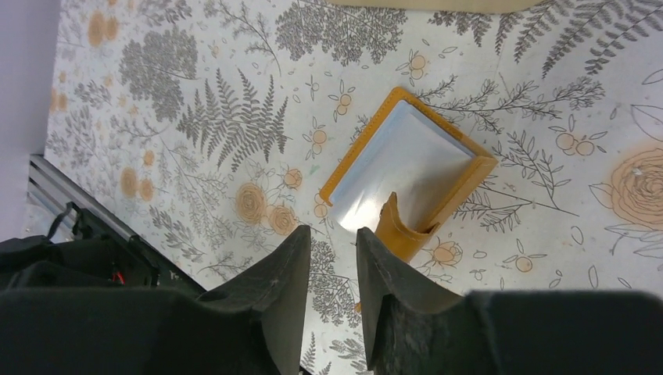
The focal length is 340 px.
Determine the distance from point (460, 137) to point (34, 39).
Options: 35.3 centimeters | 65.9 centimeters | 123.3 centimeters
65.9 centimeters
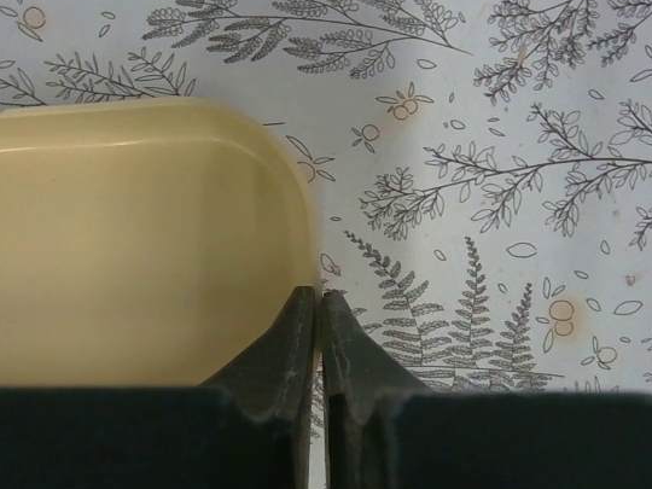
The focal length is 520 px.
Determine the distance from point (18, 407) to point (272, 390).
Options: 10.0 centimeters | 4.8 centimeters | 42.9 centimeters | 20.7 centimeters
4.8 centimeters
